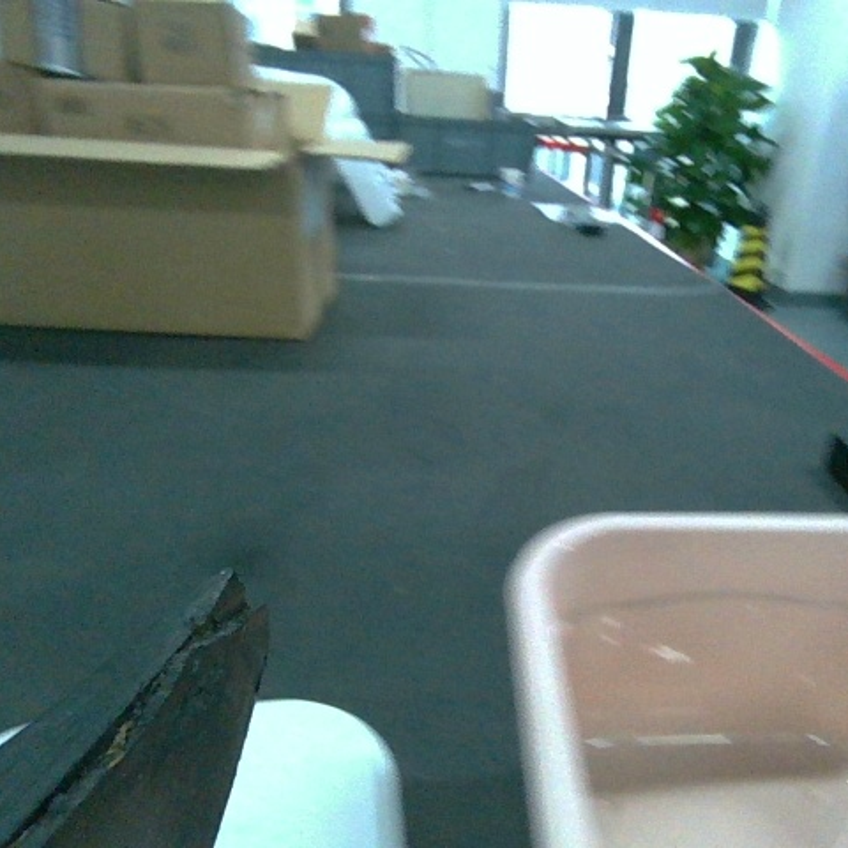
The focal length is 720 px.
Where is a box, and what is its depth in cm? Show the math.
Position in the image: (189, 39)
Edges: (138, 44), (248, 44)
Apparent size = 248 - 138 = 110 px
Actual size: about 13.3 cm
Distance = focal length * actual size / apparent size = 720 * 13.3 / 110 = 87.1 cm
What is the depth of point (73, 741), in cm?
6.5
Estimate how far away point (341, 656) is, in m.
0.472
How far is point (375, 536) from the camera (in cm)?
59.6
